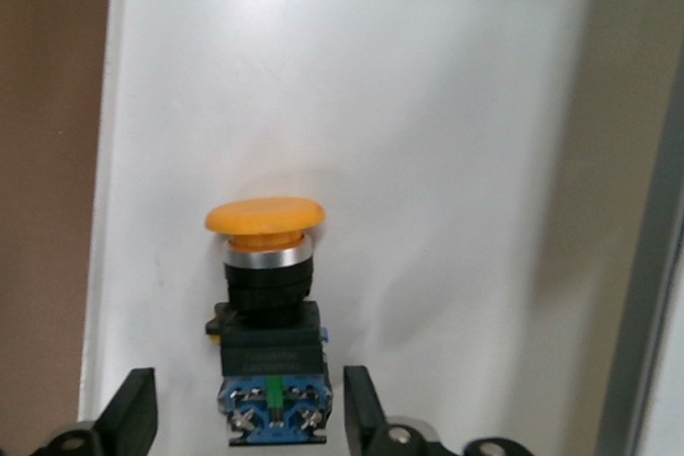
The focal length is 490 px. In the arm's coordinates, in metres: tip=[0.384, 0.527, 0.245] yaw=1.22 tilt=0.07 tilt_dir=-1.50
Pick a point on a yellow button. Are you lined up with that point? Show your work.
Yellow button: pixel (259, 225)
Going straight down, the gripper lands at: (251, 377)
Offset right in the picture ≈ 0.003 m
Offset up in the picture ≈ 0.052 m
Picture right, in the arm's axes = (cos(yaw), sin(yaw)) = (cos(1.22), sin(1.22)) = (0.344, 0.939)
Picture up, in the arm's axes = (-sin(yaw), cos(yaw)) = (-0.939, 0.344)
Move = offset right × picture right + offset up × picture up = 0.003 × (0.344, 0.939) + 0.052 × (-0.939, 0.344) = (-0.048, 0.021) m
New position = tip + move = (0.384, 0.527) + (-0.048, 0.021) = (0.336, 0.548) m
Distance to move = √((-0.048)² + 0.021²) = 0.052 m
Lined up (within 0.02 m)? 0.052 ≥ 0.02, so no
